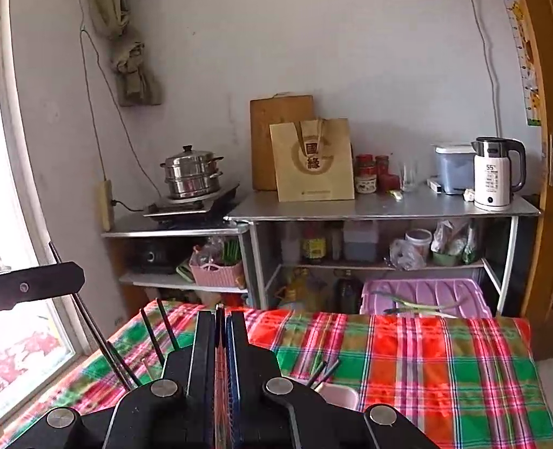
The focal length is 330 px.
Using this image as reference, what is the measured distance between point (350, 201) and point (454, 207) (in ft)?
1.363

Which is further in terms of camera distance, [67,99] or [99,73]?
[99,73]

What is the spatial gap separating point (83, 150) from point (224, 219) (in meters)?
0.739

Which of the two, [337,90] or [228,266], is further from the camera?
[337,90]

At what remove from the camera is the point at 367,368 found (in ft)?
1.515

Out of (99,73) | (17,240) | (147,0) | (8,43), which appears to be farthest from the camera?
(147,0)

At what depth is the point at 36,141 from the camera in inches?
42.13

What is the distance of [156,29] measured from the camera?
1506 mm

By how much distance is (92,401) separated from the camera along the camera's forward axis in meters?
0.407

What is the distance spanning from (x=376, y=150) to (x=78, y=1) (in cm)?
161.2

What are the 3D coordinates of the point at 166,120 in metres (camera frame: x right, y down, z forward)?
(-0.579, -0.570, 1.666)

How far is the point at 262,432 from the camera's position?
0.211ft

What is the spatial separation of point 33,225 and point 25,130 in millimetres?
408

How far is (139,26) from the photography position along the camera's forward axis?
1.507 m

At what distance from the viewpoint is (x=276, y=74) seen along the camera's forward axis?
1.483m

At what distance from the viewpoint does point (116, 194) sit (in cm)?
149.6

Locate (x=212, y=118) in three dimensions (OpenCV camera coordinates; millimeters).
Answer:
(-312, -544, 1618)

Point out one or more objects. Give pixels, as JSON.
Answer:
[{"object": "thin metal chopstick", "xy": [220, 415]}]
